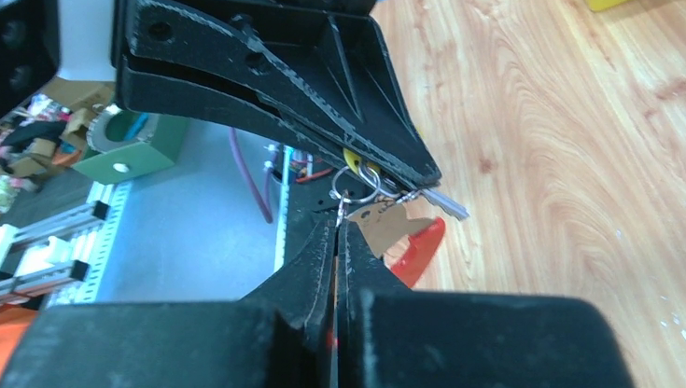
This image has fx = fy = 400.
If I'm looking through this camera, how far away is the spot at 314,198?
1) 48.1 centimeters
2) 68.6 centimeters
1
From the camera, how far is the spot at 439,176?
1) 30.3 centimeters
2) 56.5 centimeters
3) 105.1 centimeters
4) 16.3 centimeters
4
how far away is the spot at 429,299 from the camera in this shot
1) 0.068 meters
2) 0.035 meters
2
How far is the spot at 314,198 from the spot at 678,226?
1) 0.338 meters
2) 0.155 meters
1
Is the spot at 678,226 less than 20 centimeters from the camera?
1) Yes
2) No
2
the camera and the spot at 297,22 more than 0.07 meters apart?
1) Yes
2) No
1
